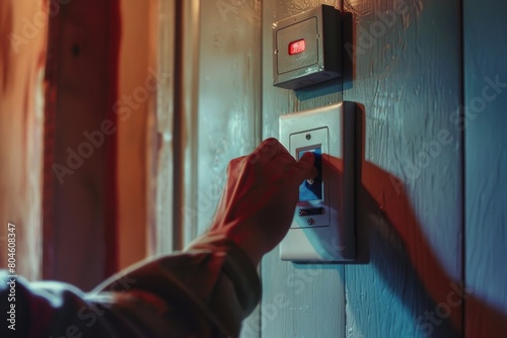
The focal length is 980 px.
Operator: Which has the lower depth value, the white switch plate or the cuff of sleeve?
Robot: The cuff of sleeve
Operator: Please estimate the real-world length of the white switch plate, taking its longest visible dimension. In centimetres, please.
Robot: About 15.7 centimetres
